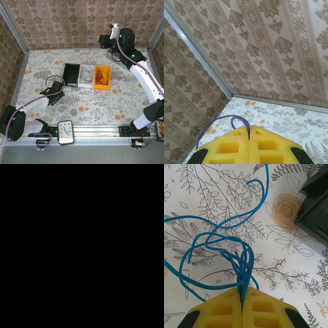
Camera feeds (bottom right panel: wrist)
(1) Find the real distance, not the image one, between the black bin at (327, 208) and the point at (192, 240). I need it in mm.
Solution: Just about 114 mm.
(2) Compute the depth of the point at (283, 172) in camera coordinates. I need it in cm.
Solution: It's roughly 15 cm from the lens.
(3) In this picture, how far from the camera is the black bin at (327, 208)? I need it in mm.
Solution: It's roughly 104 mm from the lens.
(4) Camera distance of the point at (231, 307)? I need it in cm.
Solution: I'd estimate 7 cm.
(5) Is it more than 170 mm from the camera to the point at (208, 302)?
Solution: no
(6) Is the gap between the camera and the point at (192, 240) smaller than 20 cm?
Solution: yes
